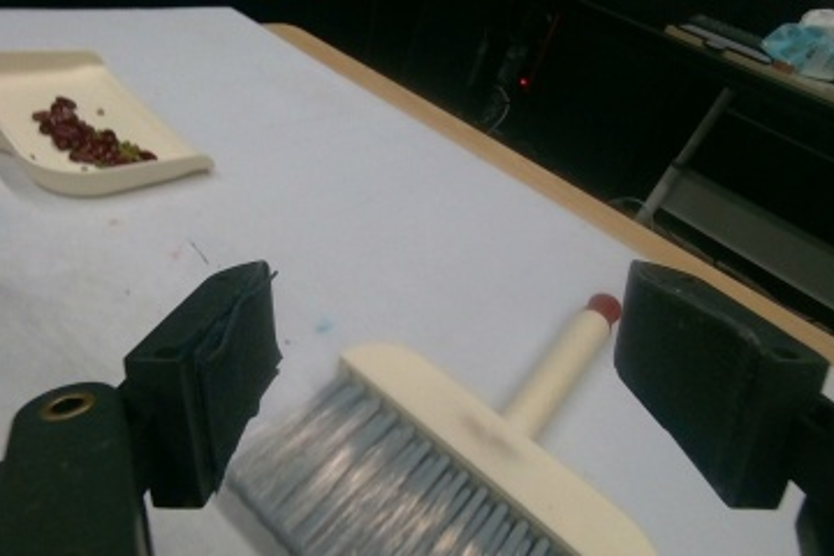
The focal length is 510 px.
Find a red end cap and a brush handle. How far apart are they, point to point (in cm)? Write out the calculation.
Red end cap: at (603, 304), depth: about 30.9 cm
Brush handle: at (580, 341), depth: about 28.2 cm
Difference in the image plane: about 3.0 cm
Depth difference = 30.9 - 28.2 = 2.7 cm
Straight-line distance = sqrt(difference in the image plane^2 + depth difference^2) = sqrt(3.0^2 + 2.7^2) = 4.0 cm
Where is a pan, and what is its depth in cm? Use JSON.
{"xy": [12, 79], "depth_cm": 37.4}
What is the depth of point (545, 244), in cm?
39.1
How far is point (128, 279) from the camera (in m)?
0.260
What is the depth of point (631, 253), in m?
0.415
